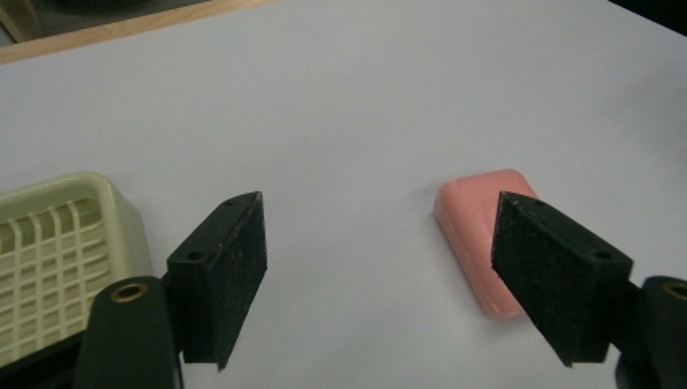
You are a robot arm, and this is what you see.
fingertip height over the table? ~8.5cm
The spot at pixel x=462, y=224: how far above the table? ~2.3cm
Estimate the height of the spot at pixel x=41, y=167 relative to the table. ~0.0cm
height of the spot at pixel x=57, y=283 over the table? ~1.6cm
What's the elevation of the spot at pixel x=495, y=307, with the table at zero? ~1.6cm
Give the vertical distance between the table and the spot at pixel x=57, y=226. ~1.6cm
